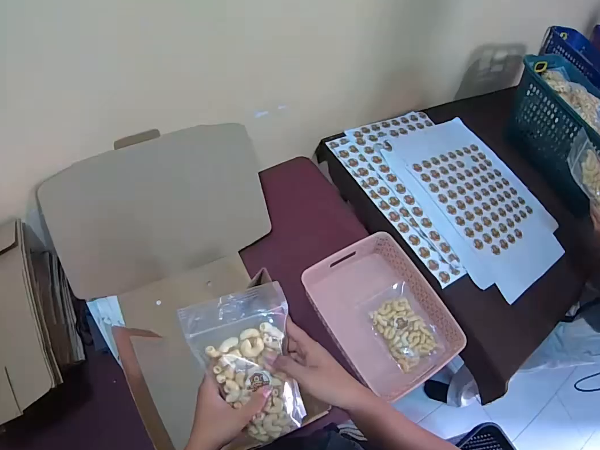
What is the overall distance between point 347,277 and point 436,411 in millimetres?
1037

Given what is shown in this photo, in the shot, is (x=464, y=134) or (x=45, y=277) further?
(x=464, y=134)

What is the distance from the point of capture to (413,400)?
133.1 cm

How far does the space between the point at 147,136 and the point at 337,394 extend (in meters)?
0.601

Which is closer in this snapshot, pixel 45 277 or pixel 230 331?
pixel 230 331

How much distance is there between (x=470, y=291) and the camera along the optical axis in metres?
0.748

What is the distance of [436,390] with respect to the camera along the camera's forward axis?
1.358 m

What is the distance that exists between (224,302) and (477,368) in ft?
1.952

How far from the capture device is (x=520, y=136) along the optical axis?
1.016m

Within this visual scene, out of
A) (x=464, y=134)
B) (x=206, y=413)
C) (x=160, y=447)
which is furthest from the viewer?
(x=464, y=134)

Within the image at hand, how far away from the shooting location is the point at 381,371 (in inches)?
26.27

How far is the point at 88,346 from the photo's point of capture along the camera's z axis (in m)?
0.651

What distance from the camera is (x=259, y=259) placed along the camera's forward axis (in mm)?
796

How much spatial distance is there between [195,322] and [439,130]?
0.988 meters

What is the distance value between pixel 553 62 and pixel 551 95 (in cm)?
33.7

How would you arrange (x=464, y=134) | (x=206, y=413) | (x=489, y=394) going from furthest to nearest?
(x=464, y=134) > (x=489, y=394) > (x=206, y=413)

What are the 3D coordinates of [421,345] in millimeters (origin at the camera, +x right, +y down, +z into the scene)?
(255, 255, 677)

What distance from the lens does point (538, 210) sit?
0.920 metres

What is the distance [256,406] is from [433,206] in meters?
0.689

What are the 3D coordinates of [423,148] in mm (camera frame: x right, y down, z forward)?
(373, -232, 1002)

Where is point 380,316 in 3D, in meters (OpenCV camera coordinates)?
(0.173, 0.196, 0.722)

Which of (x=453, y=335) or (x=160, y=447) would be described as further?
(x=453, y=335)

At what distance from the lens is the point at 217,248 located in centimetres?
75.8
